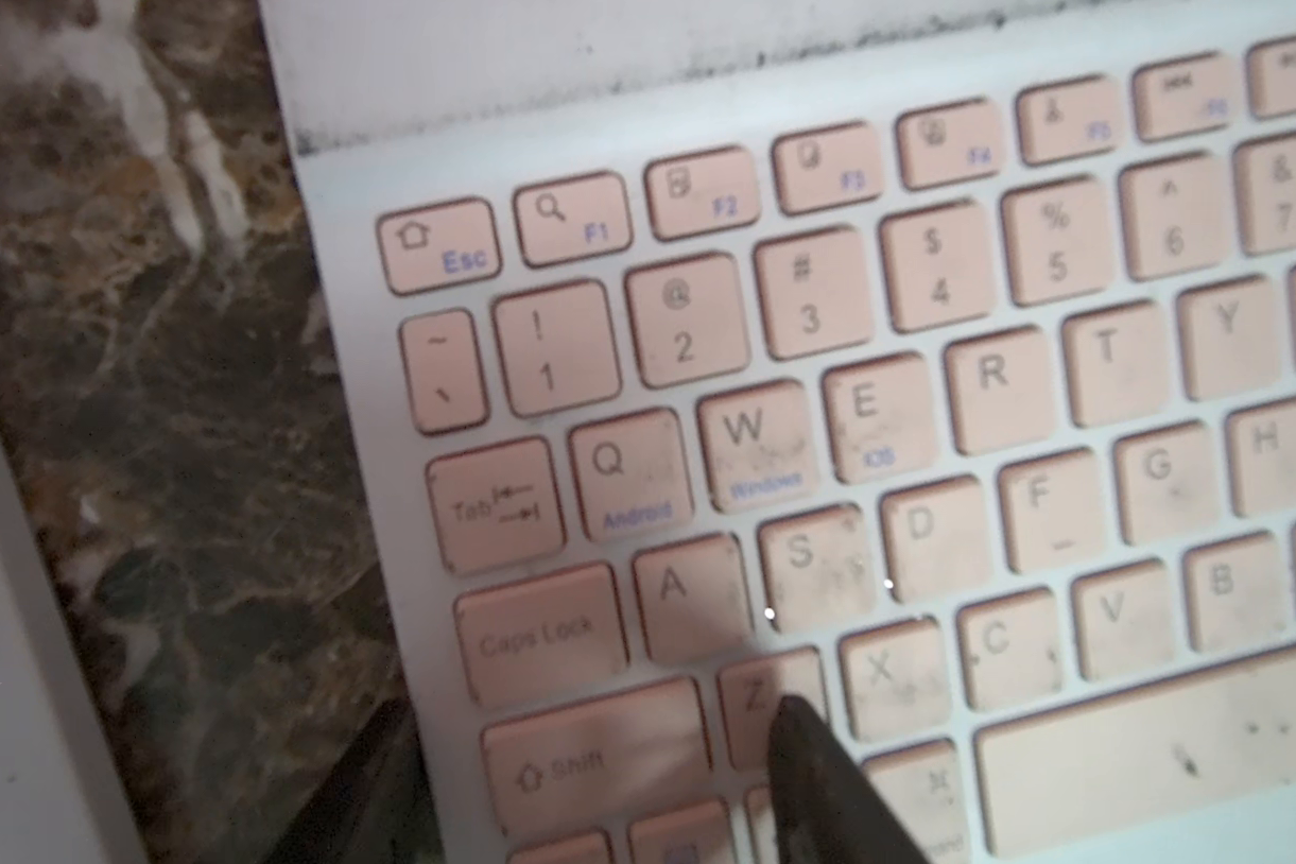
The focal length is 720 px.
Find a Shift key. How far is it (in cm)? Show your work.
Position in the image: (597, 759)
Opposite edges: (489, 784), (705, 734)
Apparent span = √((705 − 489)² + (784 − 734)²) = 222 px
Physical span ≈ 2.8 cm
Distance from the camera = focal length × physical span / apparent span = 720 × 2.8 / 222 = 9.1 cm
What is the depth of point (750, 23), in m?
0.090
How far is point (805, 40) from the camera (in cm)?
9.1
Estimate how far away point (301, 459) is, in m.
0.092
